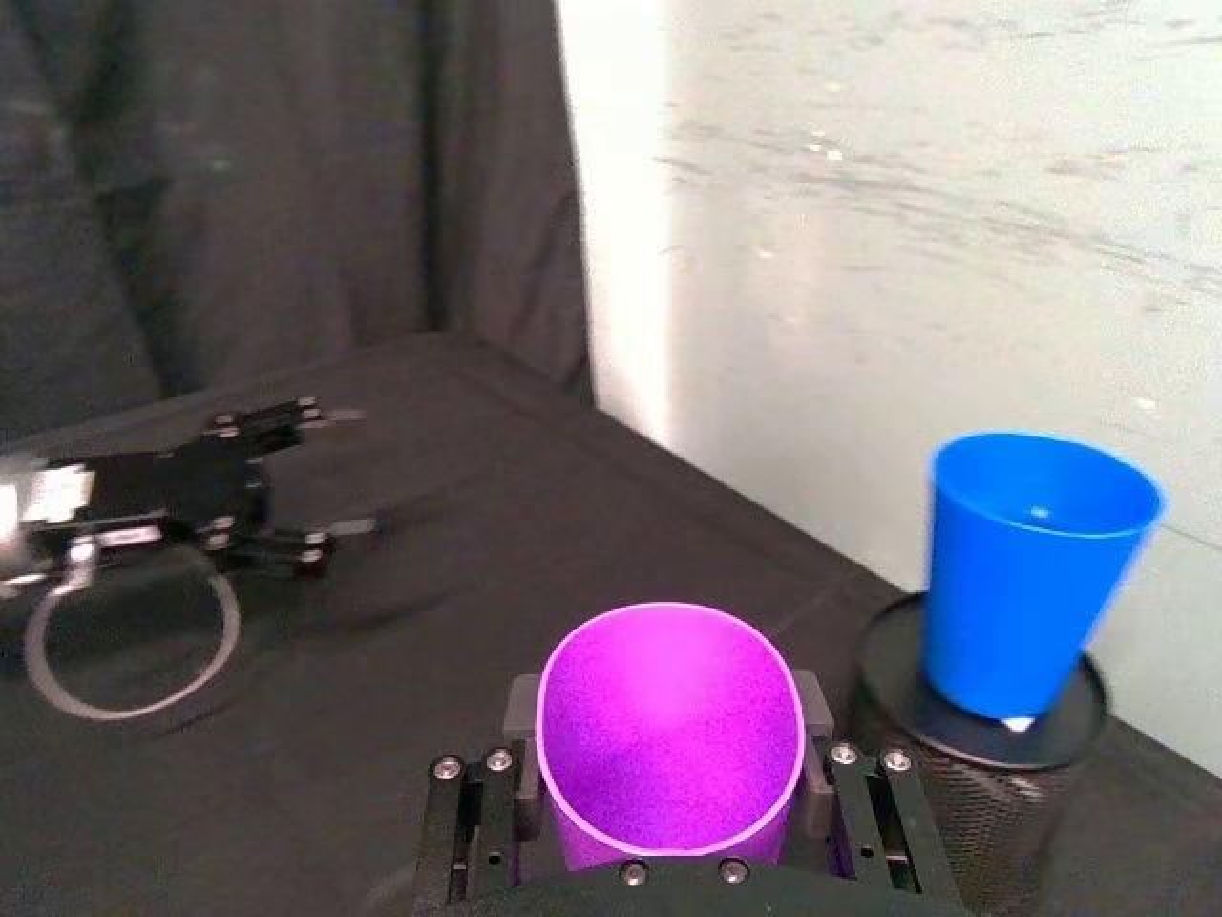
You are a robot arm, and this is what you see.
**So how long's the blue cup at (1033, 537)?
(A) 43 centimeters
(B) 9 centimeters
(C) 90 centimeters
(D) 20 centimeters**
(B) 9 centimeters

